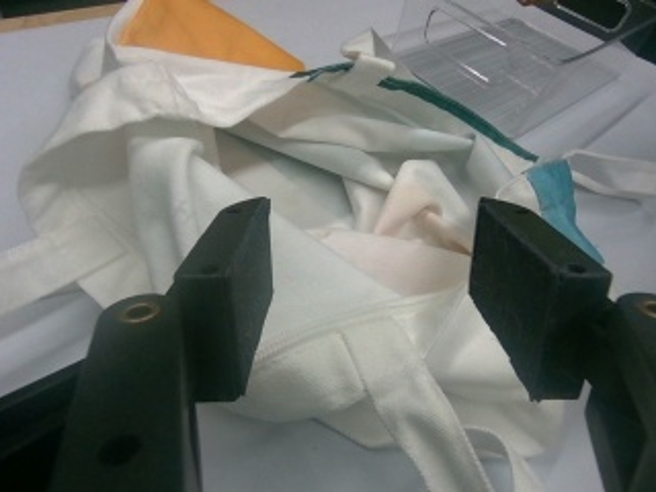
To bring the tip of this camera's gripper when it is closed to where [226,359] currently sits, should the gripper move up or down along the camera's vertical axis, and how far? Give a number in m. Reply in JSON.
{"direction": "down", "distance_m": 0.025}

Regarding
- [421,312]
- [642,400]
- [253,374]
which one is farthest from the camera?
[421,312]

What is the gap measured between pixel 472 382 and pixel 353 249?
0.09m

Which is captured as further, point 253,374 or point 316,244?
point 316,244

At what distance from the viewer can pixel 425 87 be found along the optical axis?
0.29 metres

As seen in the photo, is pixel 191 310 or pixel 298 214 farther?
pixel 298 214

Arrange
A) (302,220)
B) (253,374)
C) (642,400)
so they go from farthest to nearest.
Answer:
(302,220)
(253,374)
(642,400)

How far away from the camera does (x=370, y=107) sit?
0.29m

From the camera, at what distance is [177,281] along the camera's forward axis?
3.03 inches

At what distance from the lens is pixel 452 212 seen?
27.9 cm

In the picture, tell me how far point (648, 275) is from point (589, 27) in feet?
1.32

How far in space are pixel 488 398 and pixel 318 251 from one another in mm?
102

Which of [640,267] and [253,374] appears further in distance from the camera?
[640,267]

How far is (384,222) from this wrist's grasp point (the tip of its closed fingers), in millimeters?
151

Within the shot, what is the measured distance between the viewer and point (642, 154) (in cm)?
41.1

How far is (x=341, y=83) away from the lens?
27.0cm

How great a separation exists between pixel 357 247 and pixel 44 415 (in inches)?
6.83

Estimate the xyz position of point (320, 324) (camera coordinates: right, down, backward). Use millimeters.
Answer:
(-2, 29, -166)

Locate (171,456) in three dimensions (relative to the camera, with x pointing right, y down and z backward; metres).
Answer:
(-0.017, 0.023, -0.049)

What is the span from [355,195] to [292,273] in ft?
0.37

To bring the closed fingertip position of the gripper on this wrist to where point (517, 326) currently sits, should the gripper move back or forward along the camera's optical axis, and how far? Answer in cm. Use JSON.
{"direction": "back", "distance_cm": 2.0}

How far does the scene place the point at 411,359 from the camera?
159mm

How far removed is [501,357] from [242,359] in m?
0.14

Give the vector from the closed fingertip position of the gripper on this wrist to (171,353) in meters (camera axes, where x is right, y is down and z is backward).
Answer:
(-0.031, 0.020, 0.042)

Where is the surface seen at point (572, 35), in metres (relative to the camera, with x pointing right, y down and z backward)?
(0.318, -0.273, -0.562)

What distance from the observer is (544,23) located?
1.891ft

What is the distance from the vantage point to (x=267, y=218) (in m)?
0.12
